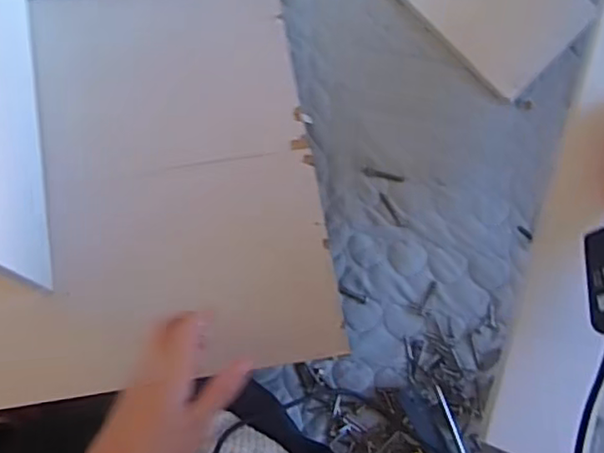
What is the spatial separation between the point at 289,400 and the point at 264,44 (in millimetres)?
354

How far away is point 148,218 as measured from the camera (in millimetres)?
558

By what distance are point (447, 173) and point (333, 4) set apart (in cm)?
21.3

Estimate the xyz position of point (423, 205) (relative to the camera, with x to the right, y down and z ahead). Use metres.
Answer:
(0.123, -0.021, 0.657)

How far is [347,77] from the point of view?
660 millimetres

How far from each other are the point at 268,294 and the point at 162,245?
0.351 ft

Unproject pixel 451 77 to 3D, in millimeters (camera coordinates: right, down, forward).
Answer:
(153, -156, 669)

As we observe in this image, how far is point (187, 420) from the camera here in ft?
1.312

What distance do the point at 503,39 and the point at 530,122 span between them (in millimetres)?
92

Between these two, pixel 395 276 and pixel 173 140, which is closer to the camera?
pixel 173 140

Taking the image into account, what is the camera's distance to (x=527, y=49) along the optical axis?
0.684 metres

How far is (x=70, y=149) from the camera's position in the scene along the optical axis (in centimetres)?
56.2

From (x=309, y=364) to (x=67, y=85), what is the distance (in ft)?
1.197

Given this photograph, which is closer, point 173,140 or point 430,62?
point 173,140

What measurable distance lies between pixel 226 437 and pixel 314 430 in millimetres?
149

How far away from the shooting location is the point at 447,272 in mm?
652

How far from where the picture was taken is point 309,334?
522 millimetres

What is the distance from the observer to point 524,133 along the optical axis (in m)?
0.678

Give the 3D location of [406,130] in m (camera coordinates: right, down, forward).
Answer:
(0.106, -0.099, 0.659)

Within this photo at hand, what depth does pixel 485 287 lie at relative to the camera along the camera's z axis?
65.4 centimetres
